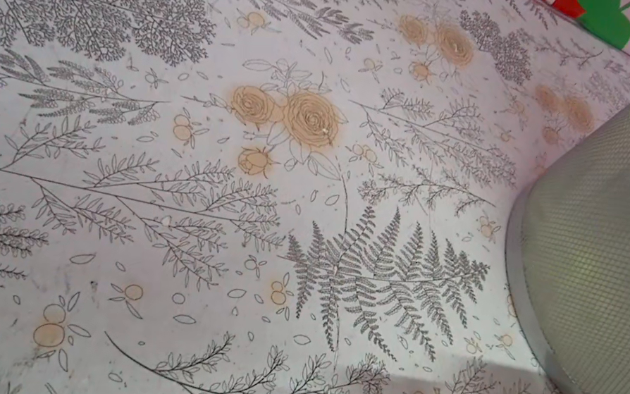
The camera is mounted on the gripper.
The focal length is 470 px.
what is distance between the surface at [438, 257] and the surface at [330, 189]
[inches] Answer in a sentence.
Answer: It comes to 3.5 inches.
Depth reading at the surface at [11, 389]? [inches] Tell me briefly.
Answer: Roughly 8.3 inches.
For the surface at [371, 242] and the surface at [182, 376], how much farther from the camera is the first? [inches] Tell me briefly.
Answer: by 2.9 inches
What's nearer the camera in this picture, the surface at [438, 257] or the surface at [588, 302]? Tell me briefly.
Answer: The surface at [588, 302], I think.
From the camera's point of view, which is nearer: the surface at [330, 189] or the surface at [94, 208]? Answer in a sentence.
Answer: The surface at [94, 208] is closer to the camera.
So how far is the surface at [588, 302] from the surface at [371, 242]? [inches] Answer in a sentence.
Answer: I'd say 5.5 inches.
